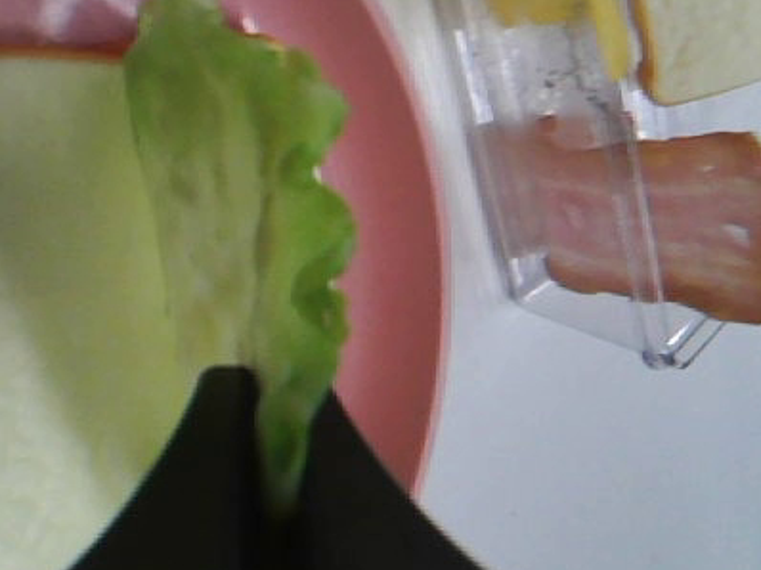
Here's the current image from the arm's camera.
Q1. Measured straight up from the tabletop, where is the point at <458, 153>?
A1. around 0.0 cm

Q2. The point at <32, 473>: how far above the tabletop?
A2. around 2.9 cm

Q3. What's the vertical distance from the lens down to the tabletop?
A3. around 16.9 cm

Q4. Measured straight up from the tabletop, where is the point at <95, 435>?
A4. around 3.0 cm

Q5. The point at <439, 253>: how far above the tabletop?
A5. around 3.6 cm

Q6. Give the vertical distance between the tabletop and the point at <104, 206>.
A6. around 3.1 cm

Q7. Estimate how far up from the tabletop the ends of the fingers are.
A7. around 7.9 cm

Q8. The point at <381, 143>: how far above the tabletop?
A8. around 2.8 cm

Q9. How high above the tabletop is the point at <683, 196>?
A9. around 6.3 cm

